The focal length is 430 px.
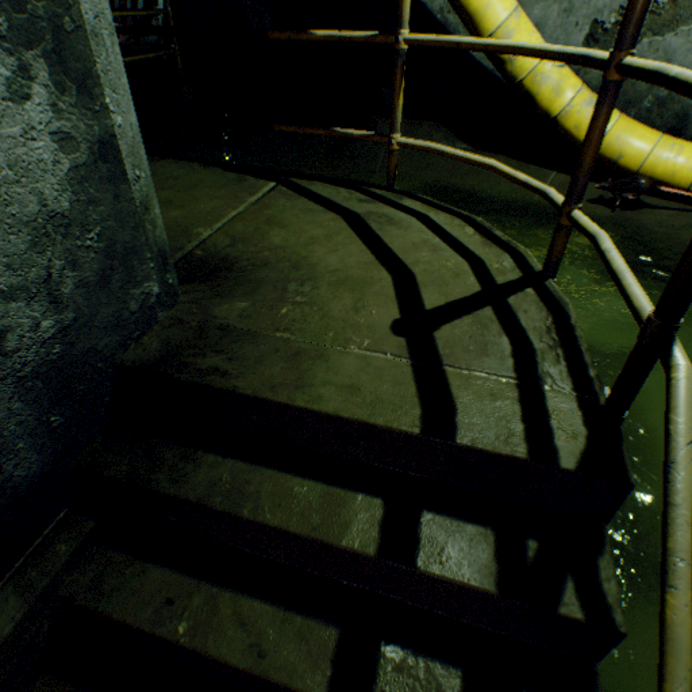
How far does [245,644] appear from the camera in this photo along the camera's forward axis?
104 cm

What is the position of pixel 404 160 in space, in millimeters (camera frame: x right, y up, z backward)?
(704, 2230, -5126)

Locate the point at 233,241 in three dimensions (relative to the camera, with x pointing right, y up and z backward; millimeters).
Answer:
(-512, 476, -1947)

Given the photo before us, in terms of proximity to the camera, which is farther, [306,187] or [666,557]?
[306,187]

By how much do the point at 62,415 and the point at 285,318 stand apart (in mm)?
698

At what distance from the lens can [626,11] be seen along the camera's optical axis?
1.21 m

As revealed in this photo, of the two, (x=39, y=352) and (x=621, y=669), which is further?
(x=621, y=669)

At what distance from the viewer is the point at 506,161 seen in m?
4.83

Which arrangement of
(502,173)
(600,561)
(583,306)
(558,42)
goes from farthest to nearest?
(558,42) → (583,306) → (502,173) → (600,561)

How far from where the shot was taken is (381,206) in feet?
7.51

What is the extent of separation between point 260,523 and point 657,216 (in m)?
4.53

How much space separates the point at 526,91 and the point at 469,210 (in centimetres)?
115

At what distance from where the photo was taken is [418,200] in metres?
2.35

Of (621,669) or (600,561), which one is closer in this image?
(600,561)

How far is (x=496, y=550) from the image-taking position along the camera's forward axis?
3.42 feet

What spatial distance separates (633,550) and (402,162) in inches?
177

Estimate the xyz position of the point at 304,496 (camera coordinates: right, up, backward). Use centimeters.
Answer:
(-11, -39, -115)

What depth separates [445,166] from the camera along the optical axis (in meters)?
4.99

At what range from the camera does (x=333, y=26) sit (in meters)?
8.51

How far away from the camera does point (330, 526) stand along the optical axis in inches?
42.7

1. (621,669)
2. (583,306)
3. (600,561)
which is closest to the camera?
(600,561)

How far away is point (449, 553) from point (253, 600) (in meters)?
0.51

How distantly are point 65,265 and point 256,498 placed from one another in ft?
2.49
